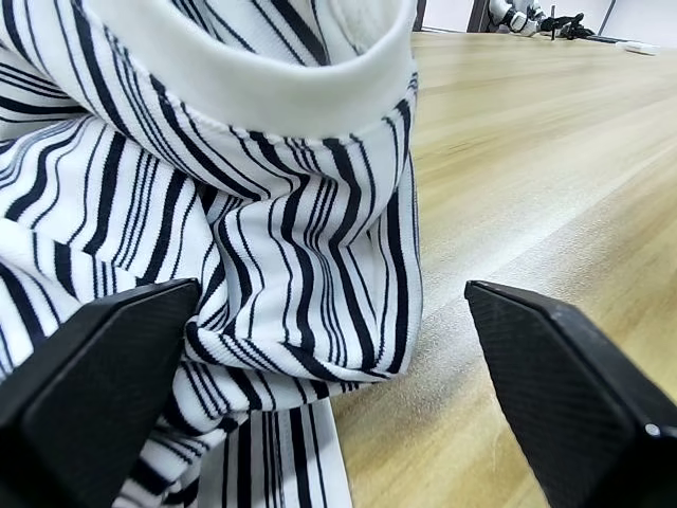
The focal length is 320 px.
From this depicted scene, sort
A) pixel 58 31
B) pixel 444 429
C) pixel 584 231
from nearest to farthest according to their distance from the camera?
pixel 58 31 → pixel 444 429 → pixel 584 231

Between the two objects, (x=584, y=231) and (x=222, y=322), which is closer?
(x=222, y=322)

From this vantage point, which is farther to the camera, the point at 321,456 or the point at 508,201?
the point at 508,201

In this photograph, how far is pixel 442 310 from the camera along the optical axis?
0.484 ft

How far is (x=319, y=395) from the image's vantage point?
3.84 inches

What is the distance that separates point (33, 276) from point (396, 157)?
112 millimetres

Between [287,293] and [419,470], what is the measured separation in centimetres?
7.0

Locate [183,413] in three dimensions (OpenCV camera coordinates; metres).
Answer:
(-0.042, 0.038, 0.087)

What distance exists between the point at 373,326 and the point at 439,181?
17.1cm

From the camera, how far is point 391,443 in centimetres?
10.7

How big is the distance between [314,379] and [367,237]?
4.9 cm

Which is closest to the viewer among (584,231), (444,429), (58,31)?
(58,31)

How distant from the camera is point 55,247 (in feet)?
0.32

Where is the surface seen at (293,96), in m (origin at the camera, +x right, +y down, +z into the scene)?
(-0.011, -0.041, 0.075)

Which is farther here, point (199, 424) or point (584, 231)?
point (584, 231)

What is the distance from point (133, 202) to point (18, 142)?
5.3cm

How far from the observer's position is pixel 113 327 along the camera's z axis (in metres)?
0.06

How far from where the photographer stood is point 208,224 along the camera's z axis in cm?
10.5

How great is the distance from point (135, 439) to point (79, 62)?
94 mm

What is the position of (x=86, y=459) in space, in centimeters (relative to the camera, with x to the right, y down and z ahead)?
(-4.4, 3.2, 5.4)

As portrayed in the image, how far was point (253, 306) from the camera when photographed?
95mm

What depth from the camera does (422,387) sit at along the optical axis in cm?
12.1

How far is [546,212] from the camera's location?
21.5 cm
